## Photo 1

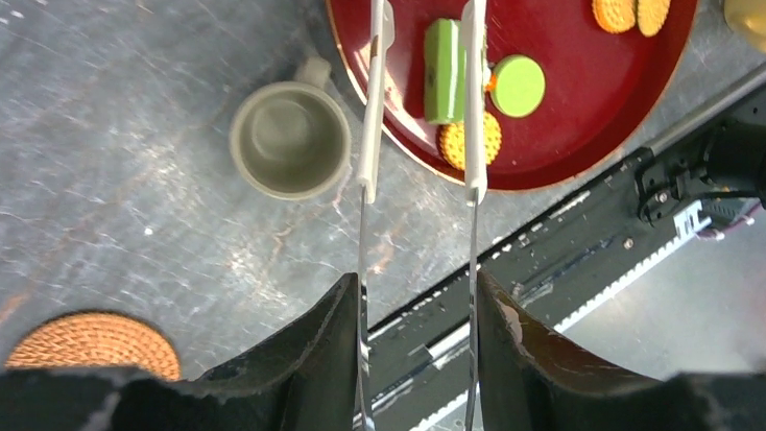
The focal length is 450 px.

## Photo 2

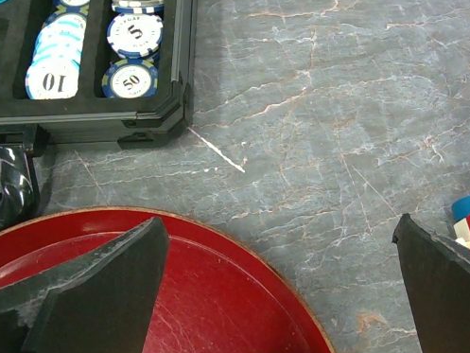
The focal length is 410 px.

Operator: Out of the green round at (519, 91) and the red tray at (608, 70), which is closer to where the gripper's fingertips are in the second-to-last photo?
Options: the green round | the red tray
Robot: the green round
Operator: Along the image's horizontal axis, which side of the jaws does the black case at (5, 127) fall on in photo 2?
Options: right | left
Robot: left
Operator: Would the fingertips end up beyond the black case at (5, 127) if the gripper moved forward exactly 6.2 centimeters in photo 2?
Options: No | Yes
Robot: No
